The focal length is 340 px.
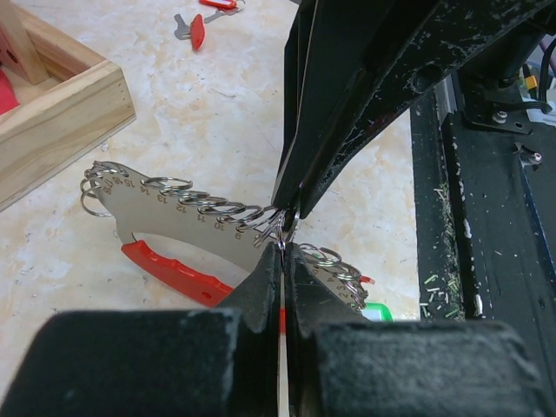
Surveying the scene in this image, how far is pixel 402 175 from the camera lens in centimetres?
29.9

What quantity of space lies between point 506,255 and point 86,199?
12.74 inches

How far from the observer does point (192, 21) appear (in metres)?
0.377

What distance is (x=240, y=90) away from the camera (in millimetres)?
339

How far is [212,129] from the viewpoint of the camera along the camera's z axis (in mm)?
306

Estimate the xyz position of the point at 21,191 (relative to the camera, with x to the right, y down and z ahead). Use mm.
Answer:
(-189, -13, 243)

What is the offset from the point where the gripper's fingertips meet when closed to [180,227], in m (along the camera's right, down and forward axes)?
(-0.055, -0.009, 0.032)

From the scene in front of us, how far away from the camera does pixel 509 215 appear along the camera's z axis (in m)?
0.282

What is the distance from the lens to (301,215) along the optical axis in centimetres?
14.9

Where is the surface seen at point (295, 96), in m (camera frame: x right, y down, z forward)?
(0.006, -0.050, 0.150)

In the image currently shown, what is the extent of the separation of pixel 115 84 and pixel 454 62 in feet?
0.830

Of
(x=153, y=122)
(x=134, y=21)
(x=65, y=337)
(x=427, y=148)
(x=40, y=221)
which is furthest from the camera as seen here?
(x=134, y=21)

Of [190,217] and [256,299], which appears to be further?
[190,217]

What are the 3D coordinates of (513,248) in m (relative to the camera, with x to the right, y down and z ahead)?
(0.182, 0.031, 0.265)

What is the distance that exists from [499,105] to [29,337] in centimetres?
44.8

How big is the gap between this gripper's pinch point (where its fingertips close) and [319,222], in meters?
0.117

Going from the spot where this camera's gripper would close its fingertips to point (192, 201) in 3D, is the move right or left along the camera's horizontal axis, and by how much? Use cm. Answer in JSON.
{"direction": "left", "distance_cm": 4.6}

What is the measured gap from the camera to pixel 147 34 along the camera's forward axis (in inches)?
14.81

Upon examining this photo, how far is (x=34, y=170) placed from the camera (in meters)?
0.243

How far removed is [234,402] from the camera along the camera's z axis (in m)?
0.039

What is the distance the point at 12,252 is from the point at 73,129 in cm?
9.6

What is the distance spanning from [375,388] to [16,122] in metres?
0.271

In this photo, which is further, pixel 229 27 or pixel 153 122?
pixel 229 27

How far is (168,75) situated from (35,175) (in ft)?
0.525

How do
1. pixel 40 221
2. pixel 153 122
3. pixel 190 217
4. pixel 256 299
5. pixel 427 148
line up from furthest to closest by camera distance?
pixel 427 148, pixel 153 122, pixel 40 221, pixel 190 217, pixel 256 299

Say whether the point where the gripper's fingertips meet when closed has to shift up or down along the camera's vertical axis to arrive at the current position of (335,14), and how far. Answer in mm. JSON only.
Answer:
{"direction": "up", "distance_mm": 72}

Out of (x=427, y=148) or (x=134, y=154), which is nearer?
(x=134, y=154)
